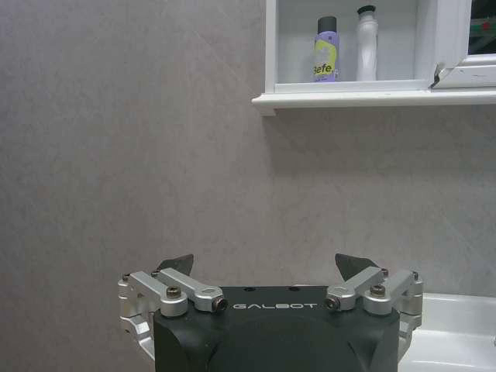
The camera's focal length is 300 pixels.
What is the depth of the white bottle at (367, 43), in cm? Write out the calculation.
True size ≈ 3.4 cm
Edge pixels: (358, 43), (377, 43)
Size in the image = 377 − 358 = 19 px
Depth = focal length × true size ÷ size in the image = 300 × 3.4 ÷ 19 = 53.7 cm
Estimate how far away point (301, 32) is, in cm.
62.1
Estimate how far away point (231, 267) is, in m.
0.690
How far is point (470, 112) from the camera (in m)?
0.578
